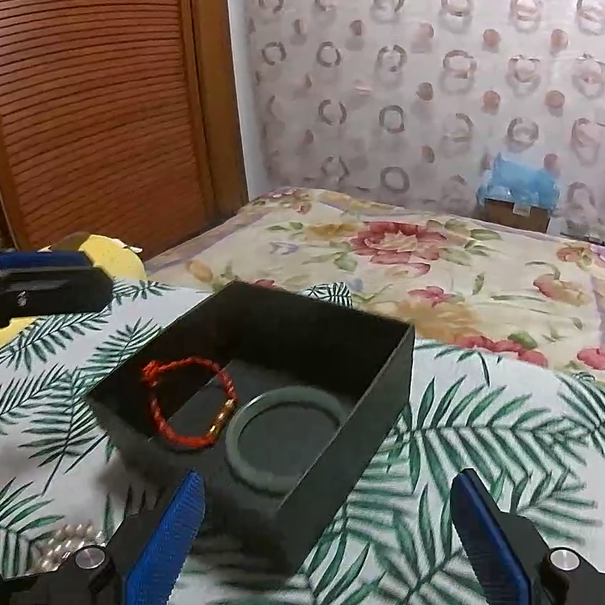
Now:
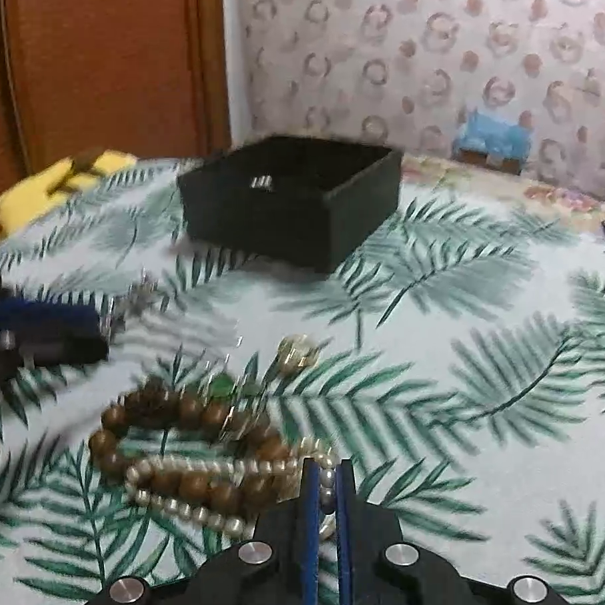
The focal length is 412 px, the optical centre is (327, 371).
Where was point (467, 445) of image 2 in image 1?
out of view
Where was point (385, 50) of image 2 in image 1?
[402, 94]
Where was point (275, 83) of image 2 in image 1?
[288, 132]
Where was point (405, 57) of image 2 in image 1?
[423, 101]
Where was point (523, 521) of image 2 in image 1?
out of view
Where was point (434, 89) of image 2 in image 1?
[455, 135]
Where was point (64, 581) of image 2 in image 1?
out of view
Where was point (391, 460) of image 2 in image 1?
out of view
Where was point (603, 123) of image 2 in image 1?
out of view
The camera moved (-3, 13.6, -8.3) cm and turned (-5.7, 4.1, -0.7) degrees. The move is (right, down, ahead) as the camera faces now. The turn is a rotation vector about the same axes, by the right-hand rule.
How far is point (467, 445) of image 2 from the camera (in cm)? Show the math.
Same point in image 1: out of view, so can't triangulate
Estimated depth ≈ 17.0 cm
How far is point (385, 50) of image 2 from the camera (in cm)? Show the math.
Same point in image 1: (402, 94)
Lens distortion: too large to triangulate
Estimated depth ≈ 157.7 cm
